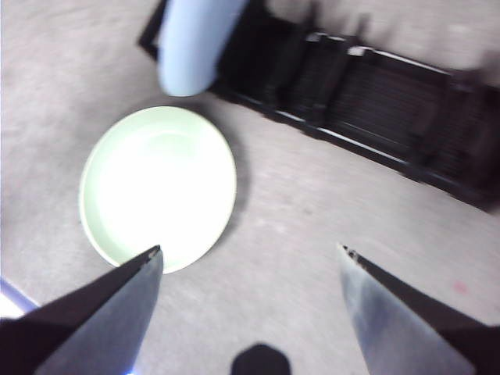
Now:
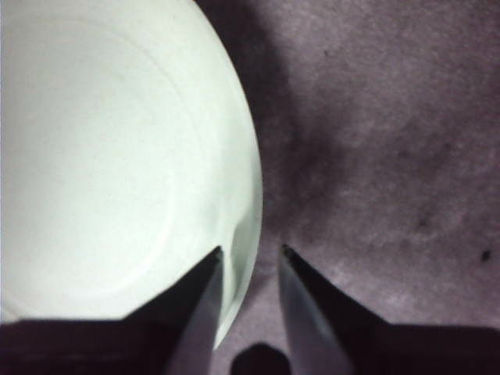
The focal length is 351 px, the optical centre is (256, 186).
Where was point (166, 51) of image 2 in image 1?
[207, 145]
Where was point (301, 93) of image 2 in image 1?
[250, 160]
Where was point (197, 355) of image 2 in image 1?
on the gripper
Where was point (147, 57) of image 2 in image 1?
[201, 147]
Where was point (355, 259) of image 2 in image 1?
[266, 215]
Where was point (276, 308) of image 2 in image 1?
[237, 236]
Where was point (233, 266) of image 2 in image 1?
[222, 214]
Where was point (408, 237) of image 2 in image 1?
[283, 206]
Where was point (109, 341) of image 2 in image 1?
on the gripper
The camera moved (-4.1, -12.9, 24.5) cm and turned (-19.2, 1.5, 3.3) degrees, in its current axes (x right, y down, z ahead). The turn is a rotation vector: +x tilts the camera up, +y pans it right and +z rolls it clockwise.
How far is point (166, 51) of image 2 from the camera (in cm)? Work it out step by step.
Match in image 1: (207, 145)
Lens distortion: small
Without the rotation = (207, 145) rotated by (19.2, -1.5, -3.3) degrees = (186, 19)
Disparity in y = 19 - 51 = -32 px
Pixels from centre = 19 - 186 = -167 px
Depth = (focal length · move down - pixels from centre · move ahead) / disparity = (351 · (-12.9) - (-167) · 24.5) / (-32) = (-4527.9 - (-4091.5)) / (-32) = -436.4 / (-32) = 13.6 cm
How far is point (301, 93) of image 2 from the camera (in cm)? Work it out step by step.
Match in image 1: (250, 160)
Lens distortion: small
Without the rotation = (250, 160) rotated by (19.2, -1.5, -3.3) degrees = (235, 35)
Disparity in x = 235 - 301 = -66 px
Pixels from centre = 235 - 256 = -21 px
Depth = (focal length · move right - pixels from centre · move ahead) / disparity = (351 · (-4.1) - (-21) · 24.5) / (-66) = (-1439.1 - (-514.5)) / (-66) = -924.6 / (-66) = 14.0 cm
